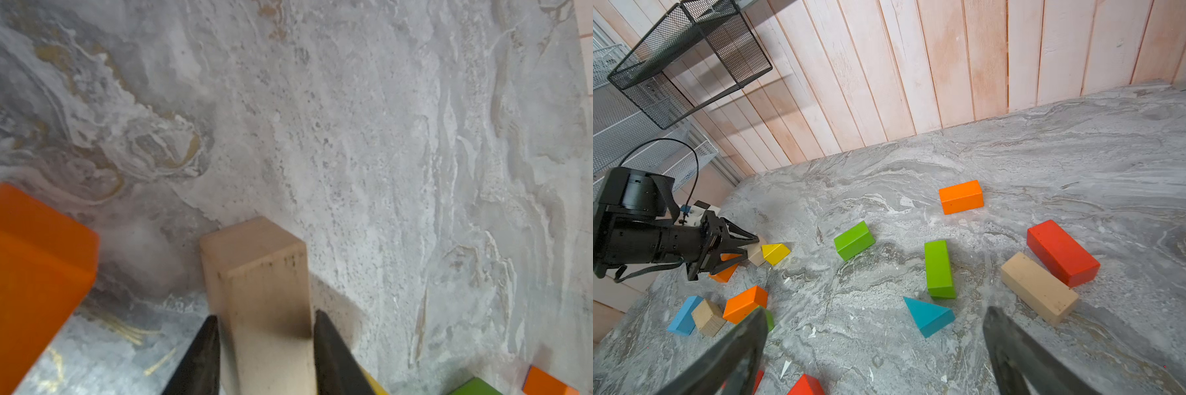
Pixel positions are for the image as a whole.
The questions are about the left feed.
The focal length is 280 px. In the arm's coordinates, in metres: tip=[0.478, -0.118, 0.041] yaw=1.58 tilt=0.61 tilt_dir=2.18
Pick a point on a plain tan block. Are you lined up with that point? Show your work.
Plain tan block: at (259, 291)
Going straight down, the gripper lands at: (267, 323)
Error right in the picture ≈ -0.007 m
Error up in the picture ≈ 0.016 m
Picture right, in the arm's axes = (cos(yaw), sin(yaw)) = (cos(1.58), sin(1.58)) = (-0.009, 1.000)
Picture up, in the arm's axes = (-sin(yaw), cos(yaw)) = (-1.000, -0.009)
Move = error right · picture right + error up · picture up = -0.007 · (-0.009, 1.000) + 0.016 · (-1.000, -0.009) = (-0.016, -0.007) m
New position = tip + move = (0.478, -0.118) + (-0.016, -0.007) = (0.462, -0.125) m
Length of the move = √((-0.016)² + (-0.007)²) = 0.017 m
Lined up (within 0.02 m)? 0.017 < 0.02, so yes
